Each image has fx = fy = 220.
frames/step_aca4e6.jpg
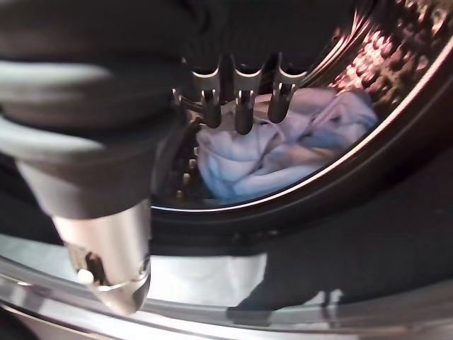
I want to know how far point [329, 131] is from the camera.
31.9cm
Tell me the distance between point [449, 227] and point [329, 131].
21.3cm
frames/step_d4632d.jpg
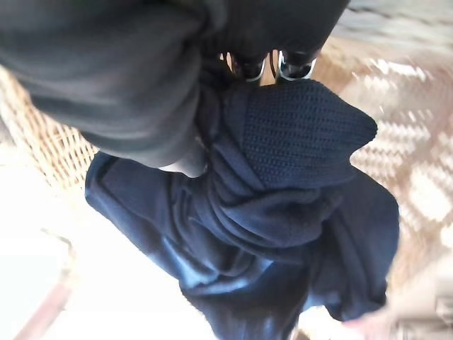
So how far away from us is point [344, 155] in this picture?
8.8cm
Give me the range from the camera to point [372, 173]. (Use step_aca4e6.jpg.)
17.1cm
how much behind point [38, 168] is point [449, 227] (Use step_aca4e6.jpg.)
8.0cm
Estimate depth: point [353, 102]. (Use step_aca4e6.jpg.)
31.2cm
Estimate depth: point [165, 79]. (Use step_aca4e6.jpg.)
5.3cm
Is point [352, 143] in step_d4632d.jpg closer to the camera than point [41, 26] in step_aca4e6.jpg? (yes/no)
no
